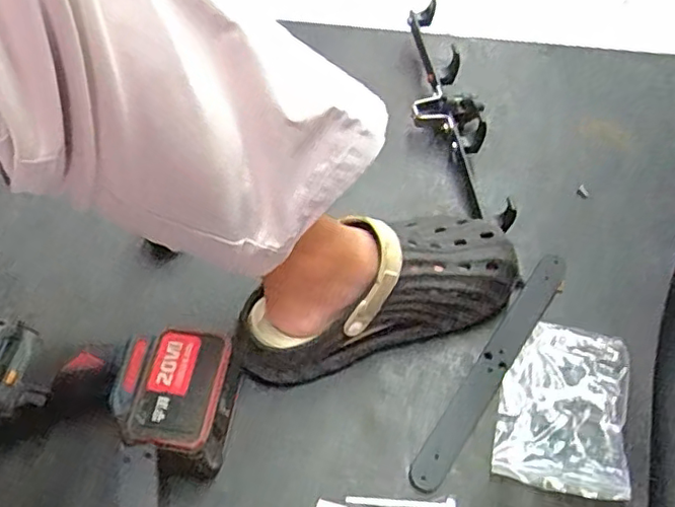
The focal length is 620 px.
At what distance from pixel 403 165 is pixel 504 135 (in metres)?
0.136

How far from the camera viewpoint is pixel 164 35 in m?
0.324

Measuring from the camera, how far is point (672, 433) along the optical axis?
30.8 centimetres

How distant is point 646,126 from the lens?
2.710 feet

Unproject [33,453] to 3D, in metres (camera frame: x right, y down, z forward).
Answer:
(-0.294, 0.194, 0.597)

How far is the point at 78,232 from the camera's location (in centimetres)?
71.6

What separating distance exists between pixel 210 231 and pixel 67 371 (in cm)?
27.0

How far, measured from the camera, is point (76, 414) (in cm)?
60.2

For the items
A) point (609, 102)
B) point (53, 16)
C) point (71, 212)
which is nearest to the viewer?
point (53, 16)

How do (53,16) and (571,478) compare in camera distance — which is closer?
(53,16)

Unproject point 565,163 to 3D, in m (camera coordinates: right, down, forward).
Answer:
(0.282, -0.111, 0.779)

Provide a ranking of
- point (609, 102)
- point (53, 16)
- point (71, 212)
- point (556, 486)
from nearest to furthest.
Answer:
point (53, 16), point (556, 486), point (71, 212), point (609, 102)

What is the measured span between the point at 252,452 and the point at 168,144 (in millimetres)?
348

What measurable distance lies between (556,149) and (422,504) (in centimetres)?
47.1

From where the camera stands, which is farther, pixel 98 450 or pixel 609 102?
pixel 609 102

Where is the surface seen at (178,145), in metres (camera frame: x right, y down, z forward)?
(-0.092, -0.063, 0.360)

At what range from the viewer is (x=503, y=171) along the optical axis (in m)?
0.760

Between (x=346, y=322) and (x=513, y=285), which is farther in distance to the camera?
(x=513, y=285)

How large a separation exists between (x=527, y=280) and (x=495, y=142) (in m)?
0.194

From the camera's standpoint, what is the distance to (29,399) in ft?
1.919

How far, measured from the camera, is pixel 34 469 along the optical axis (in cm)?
59.4

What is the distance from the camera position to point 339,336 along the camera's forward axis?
608 millimetres

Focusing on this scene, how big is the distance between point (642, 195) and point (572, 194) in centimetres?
8.2
